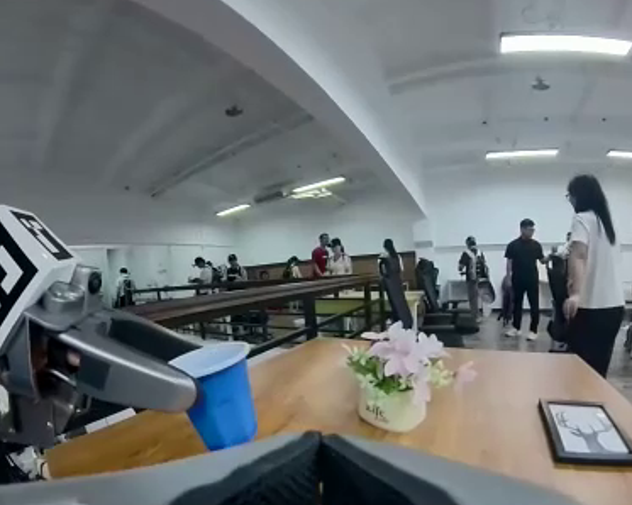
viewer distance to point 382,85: 3.10m.
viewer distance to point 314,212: 6.27m.
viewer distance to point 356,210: 6.15m.
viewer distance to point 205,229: 5.93m.
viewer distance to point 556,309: 1.96m.
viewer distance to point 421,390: 0.34m.
